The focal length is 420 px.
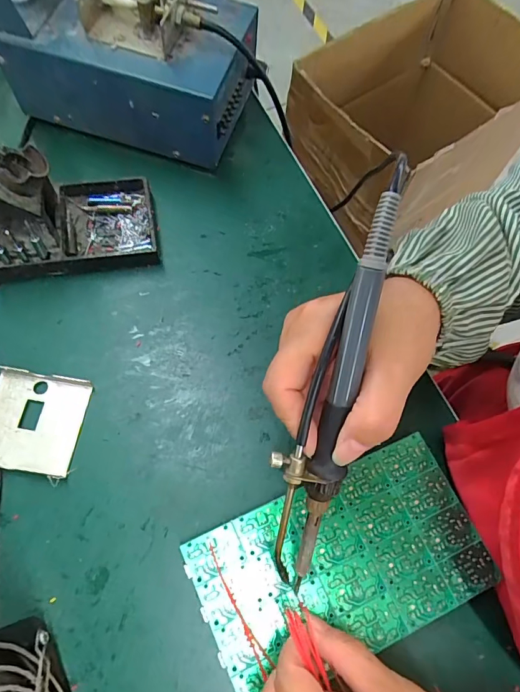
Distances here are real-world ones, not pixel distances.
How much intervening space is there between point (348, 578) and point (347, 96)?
1049 millimetres

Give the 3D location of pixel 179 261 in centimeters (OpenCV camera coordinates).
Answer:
(-6.6, -6.7, 35.7)

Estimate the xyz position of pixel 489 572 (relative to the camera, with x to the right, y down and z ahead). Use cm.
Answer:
(14.4, 14.3, 25.2)

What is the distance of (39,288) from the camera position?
338 millimetres

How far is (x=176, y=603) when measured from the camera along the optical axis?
0.25m

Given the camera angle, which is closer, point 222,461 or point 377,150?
point 222,461

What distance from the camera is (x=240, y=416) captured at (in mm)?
301

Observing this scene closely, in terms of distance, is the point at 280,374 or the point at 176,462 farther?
the point at 176,462

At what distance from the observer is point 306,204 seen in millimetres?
388

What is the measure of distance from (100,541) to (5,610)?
65 millimetres

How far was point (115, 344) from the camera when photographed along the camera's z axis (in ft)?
1.05

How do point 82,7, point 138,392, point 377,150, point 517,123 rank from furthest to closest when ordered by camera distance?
point 517,123
point 377,150
point 82,7
point 138,392

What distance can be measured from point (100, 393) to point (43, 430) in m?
0.04

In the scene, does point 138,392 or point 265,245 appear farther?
point 265,245

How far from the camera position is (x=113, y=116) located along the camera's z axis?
1.255 feet

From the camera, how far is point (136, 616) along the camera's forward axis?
0.24 metres

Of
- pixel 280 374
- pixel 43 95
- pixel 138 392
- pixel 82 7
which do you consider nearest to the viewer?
pixel 280 374

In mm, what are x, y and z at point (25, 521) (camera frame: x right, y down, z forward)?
(-152, 115, 262)

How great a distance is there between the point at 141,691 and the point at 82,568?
79 millimetres

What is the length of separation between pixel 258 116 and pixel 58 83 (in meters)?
0.18

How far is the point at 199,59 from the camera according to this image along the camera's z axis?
354mm

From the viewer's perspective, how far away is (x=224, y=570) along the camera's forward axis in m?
0.24

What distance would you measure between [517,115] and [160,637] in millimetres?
902
